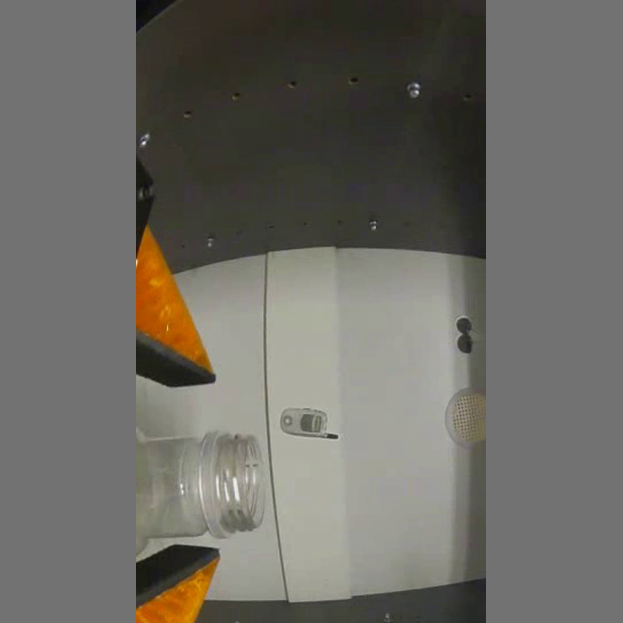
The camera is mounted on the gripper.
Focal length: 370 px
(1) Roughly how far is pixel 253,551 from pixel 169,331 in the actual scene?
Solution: approx. 30.2 cm
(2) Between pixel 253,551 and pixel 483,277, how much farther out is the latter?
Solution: approx. 6.3 cm
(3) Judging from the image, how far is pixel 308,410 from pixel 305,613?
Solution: approx. 20.7 cm
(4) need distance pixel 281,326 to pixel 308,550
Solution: approx. 23.0 cm
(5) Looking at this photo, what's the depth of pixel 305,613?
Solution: approx. 26.9 cm
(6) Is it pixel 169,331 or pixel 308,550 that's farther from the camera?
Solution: pixel 308,550
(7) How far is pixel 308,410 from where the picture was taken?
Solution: approx. 34.9 cm
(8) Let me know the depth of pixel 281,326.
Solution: approx. 37.3 cm
